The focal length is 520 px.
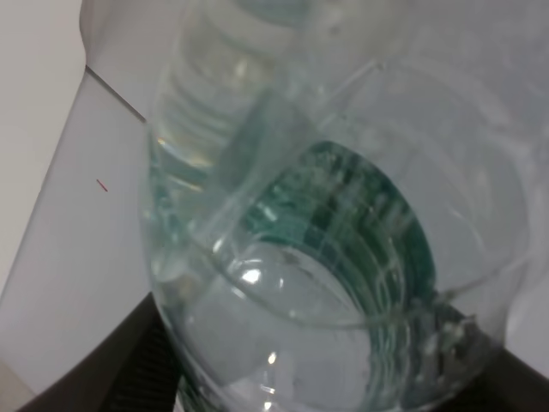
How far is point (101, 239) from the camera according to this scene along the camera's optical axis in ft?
1.09

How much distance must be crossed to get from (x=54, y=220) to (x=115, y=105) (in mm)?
90

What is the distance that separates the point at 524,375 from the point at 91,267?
295 millimetres

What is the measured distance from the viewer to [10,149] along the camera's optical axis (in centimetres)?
26.1

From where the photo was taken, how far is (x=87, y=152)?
0.31 metres

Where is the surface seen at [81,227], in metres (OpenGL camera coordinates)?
(-0.123, -0.013, -0.332)

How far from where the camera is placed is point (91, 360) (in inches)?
3.92

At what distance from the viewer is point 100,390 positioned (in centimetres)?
9.7

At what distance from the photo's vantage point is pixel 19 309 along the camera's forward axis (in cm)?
36.6

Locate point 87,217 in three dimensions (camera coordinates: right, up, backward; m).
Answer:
(-0.118, -0.007, -0.329)

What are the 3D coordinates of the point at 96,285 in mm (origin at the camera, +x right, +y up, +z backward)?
(-117, -51, -343)

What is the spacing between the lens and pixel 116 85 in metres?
0.29

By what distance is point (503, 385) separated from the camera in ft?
0.33

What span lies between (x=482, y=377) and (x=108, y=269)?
27.4cm

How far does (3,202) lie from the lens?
28.7cm
